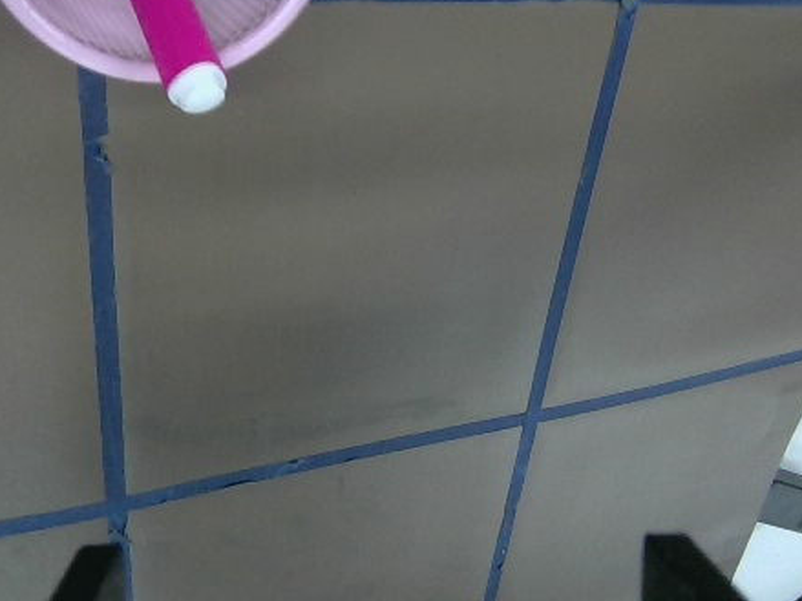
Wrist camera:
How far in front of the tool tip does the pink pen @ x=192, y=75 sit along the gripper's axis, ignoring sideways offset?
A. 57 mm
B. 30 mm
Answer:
A
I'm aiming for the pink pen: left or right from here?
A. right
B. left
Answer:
B
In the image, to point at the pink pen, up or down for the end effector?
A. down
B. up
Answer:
B
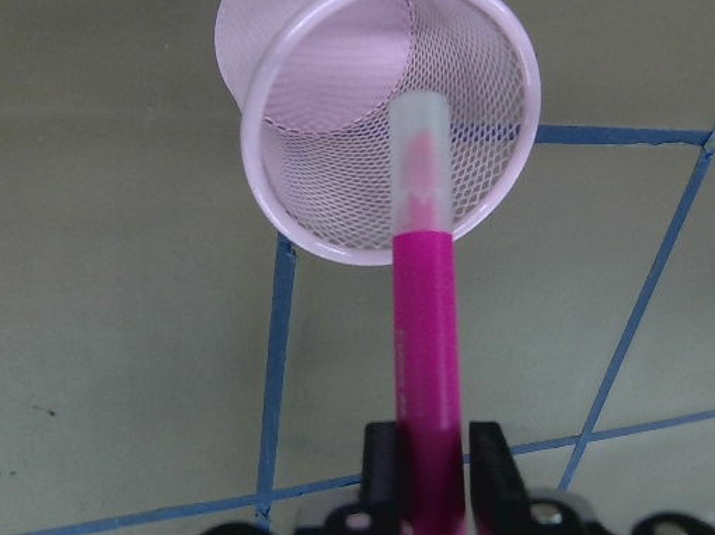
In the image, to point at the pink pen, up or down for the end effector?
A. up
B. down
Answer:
A
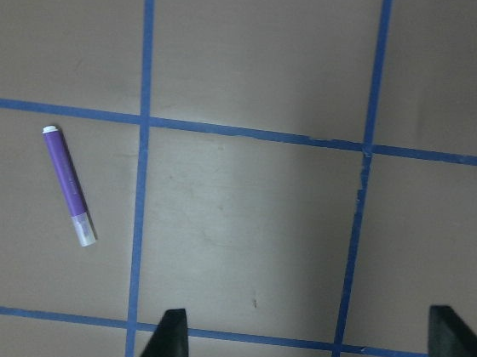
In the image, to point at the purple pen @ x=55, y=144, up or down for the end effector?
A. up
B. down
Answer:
A
